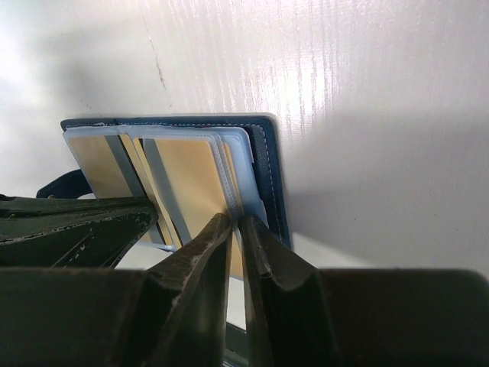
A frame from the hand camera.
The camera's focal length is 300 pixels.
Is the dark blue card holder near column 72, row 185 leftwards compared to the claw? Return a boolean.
true
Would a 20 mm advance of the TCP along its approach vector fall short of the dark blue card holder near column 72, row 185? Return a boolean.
true
